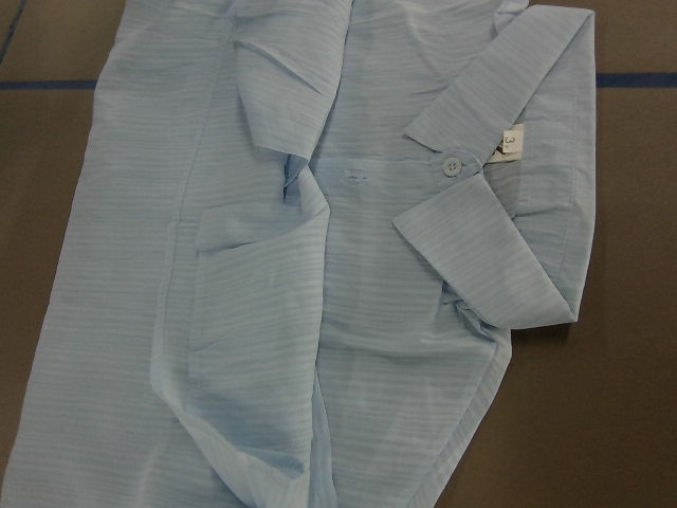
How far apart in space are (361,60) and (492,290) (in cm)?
20.0

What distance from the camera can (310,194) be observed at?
1.133 ft

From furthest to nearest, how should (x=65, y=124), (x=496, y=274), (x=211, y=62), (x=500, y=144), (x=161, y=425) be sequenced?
1. (x=65, y=124)
2. (x=211, y=62)
3. (x=161, y=425)
4. (x=500, y=144)
5. (x=496, y=274)

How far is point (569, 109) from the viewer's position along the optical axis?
299 millimetres

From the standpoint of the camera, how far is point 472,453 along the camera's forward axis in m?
0.267

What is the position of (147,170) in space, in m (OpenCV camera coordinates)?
(-0.160, -0.068, 0.407)

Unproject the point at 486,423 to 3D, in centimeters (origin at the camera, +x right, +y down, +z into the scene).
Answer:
(8.0, 9.4, 26.9)

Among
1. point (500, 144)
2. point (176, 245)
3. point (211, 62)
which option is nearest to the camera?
point (500, 144)

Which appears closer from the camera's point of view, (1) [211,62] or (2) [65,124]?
(1) [211,62]

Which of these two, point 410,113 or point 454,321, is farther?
point 410,113

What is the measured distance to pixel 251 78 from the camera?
1.226 ft

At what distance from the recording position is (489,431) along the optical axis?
26.7 cm

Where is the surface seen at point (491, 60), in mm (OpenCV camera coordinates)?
(100, -127, 324)

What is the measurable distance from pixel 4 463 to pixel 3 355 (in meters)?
0.087

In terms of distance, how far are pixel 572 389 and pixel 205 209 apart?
27.6 cm

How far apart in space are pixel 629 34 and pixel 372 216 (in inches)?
7.65

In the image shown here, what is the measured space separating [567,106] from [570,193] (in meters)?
0.057

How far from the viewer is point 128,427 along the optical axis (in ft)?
1.119

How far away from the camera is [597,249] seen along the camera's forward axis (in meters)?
0.274

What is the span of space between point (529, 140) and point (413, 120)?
0.253 ft

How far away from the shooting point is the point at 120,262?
1.278 feet

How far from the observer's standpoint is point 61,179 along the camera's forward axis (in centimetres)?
44.8

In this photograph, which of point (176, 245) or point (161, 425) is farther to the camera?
point (176, 245)
